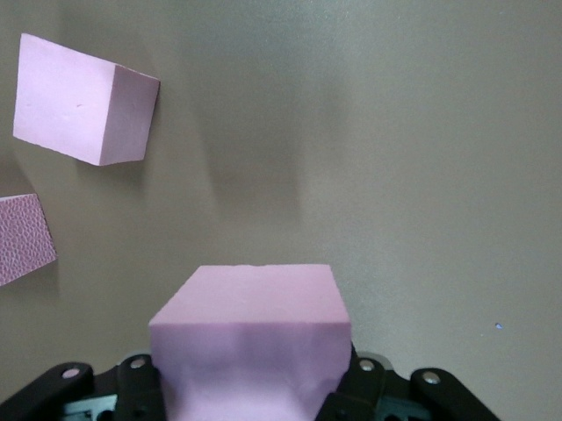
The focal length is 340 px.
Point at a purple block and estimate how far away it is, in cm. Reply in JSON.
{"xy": [26, 243], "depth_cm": 27.0}
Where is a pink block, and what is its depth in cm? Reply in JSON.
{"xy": [84, 107], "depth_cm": 20.6}
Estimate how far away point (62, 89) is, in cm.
20.4
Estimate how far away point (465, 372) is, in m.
0.289
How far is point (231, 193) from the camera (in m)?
0.271
